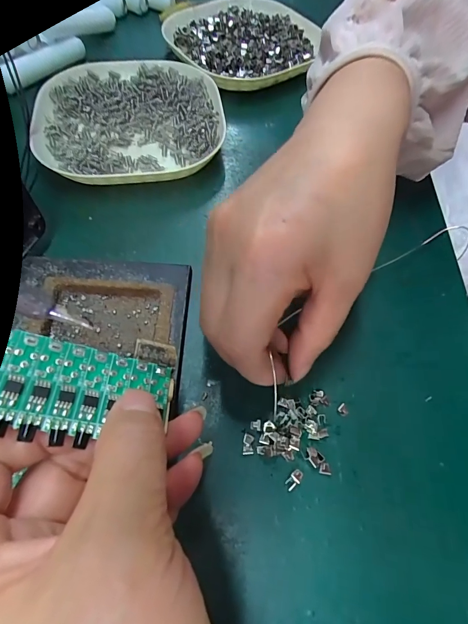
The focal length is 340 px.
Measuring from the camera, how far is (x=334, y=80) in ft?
0.635

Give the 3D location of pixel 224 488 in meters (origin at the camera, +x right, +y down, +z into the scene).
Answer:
(-0.005, 0.084, 0.163)

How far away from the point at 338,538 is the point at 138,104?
33.4cm

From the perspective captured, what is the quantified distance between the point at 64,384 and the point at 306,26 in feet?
1.323

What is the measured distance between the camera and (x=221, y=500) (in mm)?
160

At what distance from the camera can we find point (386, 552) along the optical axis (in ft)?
0.503

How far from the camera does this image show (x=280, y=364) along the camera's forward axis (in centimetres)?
16.7

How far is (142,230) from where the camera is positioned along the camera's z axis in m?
0.236

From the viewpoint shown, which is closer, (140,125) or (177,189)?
(177,189)

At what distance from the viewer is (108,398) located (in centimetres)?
12.5

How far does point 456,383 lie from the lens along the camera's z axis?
19.2cm

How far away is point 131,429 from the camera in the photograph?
102 mm

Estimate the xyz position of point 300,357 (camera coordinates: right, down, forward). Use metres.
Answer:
(0.032, 0.022, 0.166)

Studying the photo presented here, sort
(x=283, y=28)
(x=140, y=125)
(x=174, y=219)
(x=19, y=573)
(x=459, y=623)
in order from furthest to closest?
(x=283, y=28) > (x=140, y=125) > (x=174, y=219) > (x=459, y=623) > (x=19, y=573)

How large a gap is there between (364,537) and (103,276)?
0.191m

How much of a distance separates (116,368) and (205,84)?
0.886 ft

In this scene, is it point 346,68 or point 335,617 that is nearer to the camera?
point 335,617

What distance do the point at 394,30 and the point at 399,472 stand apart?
0.229 m

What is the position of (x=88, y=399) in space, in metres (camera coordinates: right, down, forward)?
(-0.052, 0.031, 0.121)

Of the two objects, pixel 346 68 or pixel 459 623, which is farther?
pixel 346 68

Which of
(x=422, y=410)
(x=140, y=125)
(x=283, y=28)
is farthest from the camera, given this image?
(x=283, y=28)

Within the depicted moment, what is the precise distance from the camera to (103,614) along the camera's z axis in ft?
0.219

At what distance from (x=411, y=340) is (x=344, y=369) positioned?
0.158 feet
